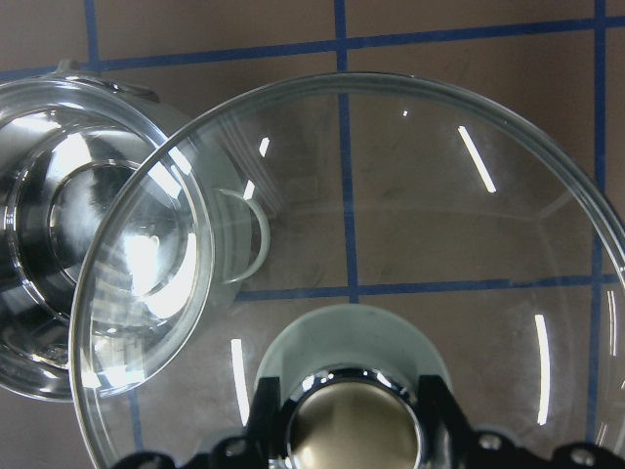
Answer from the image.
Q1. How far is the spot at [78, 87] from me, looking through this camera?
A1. 32 centimetres.

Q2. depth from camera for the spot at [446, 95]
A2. 18 centimetres.

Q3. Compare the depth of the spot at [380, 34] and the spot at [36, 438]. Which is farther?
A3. The spot at [36, 438].

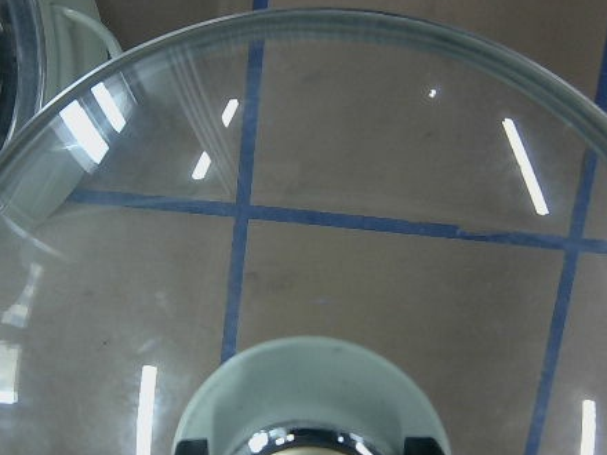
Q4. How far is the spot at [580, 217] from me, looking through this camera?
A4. 45 centimetres.

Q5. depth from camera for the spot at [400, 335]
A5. 47 centimetres.

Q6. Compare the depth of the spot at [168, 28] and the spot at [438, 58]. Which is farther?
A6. The spot at [168, 28].

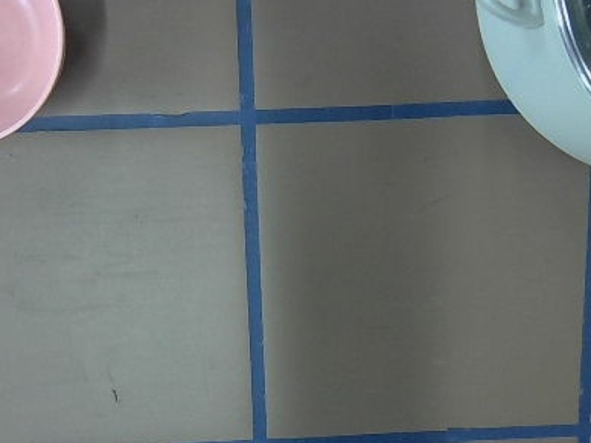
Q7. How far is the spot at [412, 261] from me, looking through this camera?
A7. 50 centimetres.

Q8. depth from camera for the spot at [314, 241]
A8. 49 centimetres.

